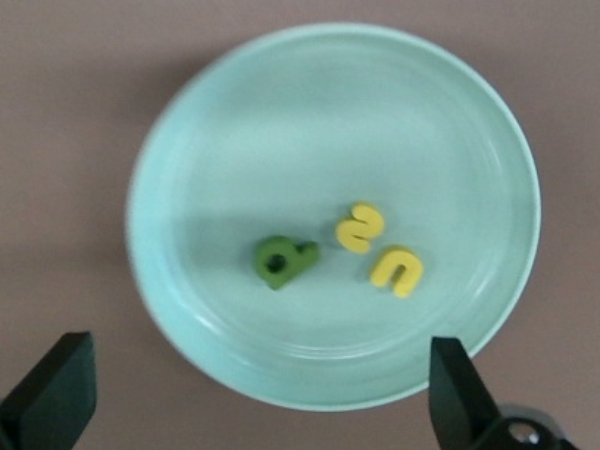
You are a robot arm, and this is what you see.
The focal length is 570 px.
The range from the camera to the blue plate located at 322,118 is 280 mm.
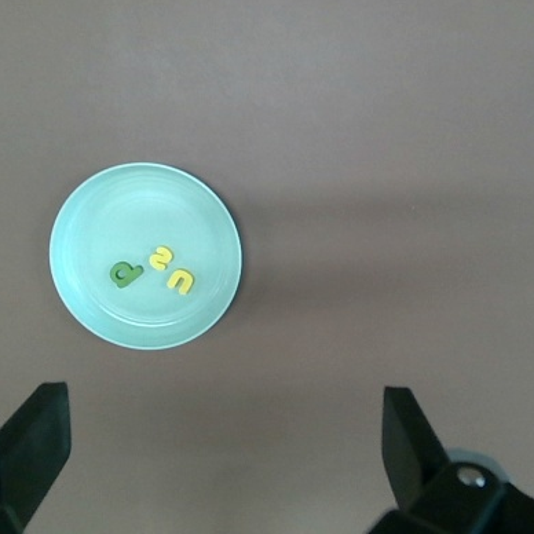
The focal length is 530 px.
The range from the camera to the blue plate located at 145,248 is 568 mm.
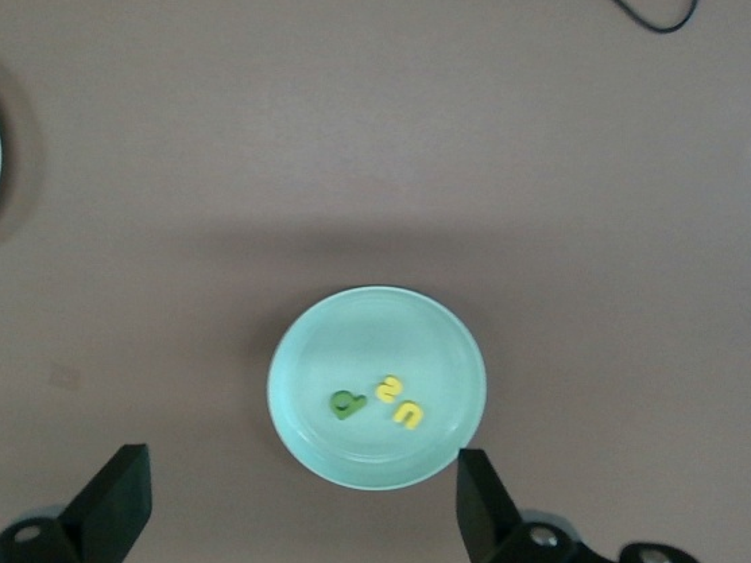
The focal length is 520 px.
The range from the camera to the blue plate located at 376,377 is 498 mm.
